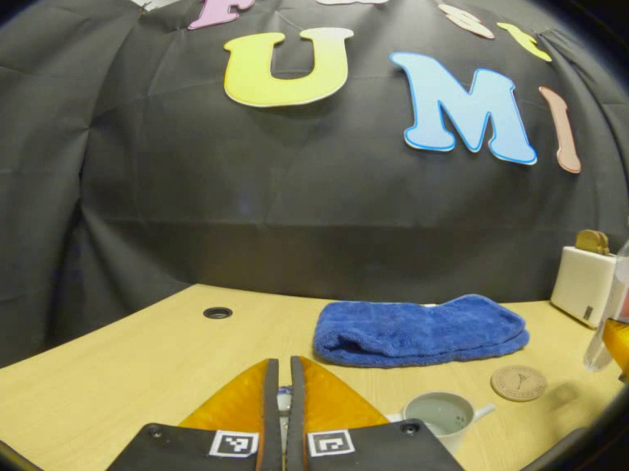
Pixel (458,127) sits 0.511 m from the camera.
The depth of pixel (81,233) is 0.577 m.
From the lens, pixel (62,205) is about 0.491 m away.
